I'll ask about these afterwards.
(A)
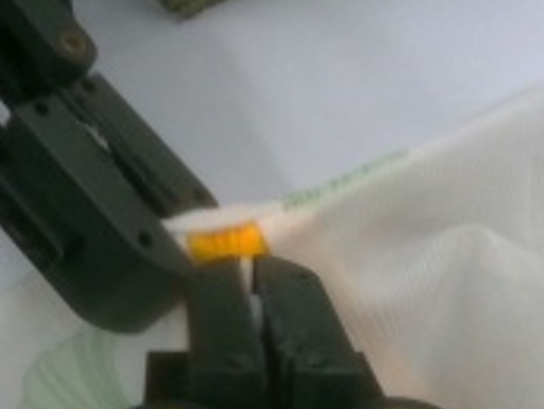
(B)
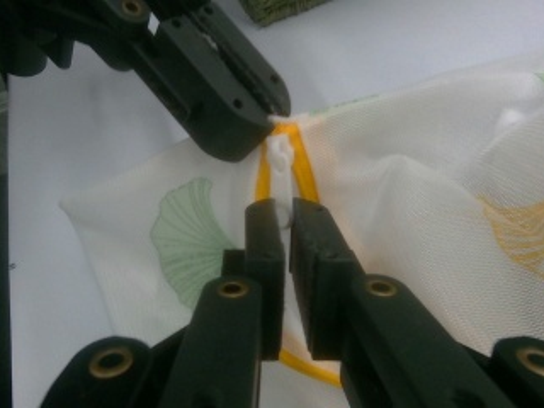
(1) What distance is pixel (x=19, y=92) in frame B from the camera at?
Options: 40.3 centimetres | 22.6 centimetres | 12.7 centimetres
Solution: 22.6 centimetres
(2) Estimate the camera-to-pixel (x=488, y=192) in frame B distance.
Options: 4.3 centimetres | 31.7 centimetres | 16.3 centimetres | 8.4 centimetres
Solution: 16.3 centimetres
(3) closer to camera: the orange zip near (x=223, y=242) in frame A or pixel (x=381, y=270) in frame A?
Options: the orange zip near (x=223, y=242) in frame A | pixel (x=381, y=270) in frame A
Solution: the orange zip near (x=223, y=242) in frame A
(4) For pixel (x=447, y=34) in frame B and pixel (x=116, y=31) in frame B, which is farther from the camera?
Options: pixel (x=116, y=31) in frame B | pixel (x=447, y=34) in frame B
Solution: pixel (x=447, y=34) in frame B
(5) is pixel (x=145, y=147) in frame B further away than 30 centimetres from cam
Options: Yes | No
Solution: No
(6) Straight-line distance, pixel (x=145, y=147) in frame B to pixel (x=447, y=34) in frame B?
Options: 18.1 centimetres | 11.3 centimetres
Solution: 18.1 centimetres
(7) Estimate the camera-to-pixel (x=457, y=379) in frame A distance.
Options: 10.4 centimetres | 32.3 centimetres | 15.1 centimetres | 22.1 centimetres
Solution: 15.1 centimetres
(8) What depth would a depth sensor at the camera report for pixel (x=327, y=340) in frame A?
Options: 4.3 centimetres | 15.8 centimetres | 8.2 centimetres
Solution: 8.2 centimetres
